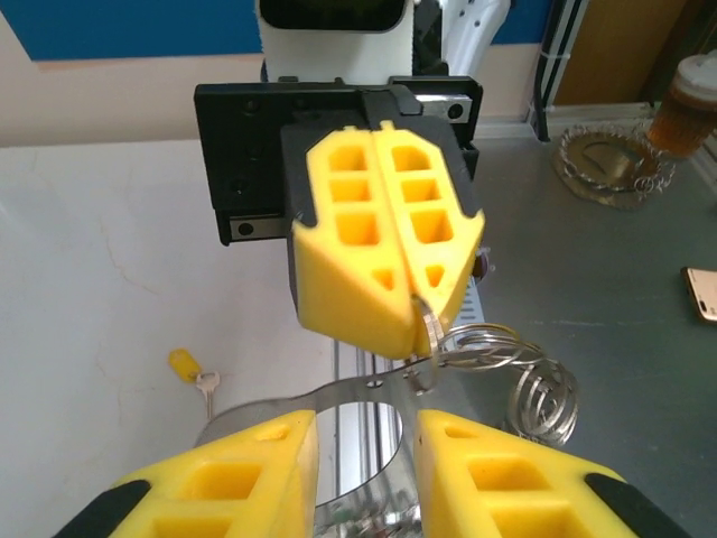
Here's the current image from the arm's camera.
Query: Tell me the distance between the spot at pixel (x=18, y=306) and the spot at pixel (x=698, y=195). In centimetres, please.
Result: It's about 92.7 centimetres.
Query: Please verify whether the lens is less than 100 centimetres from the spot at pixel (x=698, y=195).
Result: yes
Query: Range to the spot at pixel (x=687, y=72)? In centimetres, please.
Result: Its depth is about 60.4 centimetres.
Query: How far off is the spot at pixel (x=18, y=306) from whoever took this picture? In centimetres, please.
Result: That's 53.9 centimetres.
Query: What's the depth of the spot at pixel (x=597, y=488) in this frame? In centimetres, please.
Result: 6.1 centimetres.
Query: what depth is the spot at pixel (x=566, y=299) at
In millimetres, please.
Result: Around 525 millimetres.
